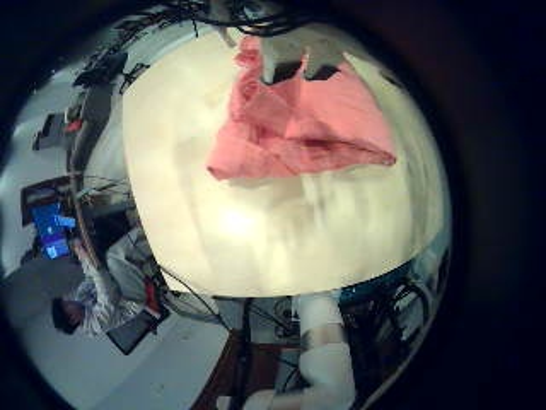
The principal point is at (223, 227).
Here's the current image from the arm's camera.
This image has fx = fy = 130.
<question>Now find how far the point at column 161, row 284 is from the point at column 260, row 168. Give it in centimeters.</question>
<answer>171.5 cm.</answer>
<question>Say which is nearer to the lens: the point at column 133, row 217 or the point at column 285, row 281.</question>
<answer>The point at column 285, row 281.</answer>
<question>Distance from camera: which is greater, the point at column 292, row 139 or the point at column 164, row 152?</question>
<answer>The point at column 164, row 152.</answer>
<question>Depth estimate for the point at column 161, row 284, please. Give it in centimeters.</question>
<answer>142.2 cm.</answer>
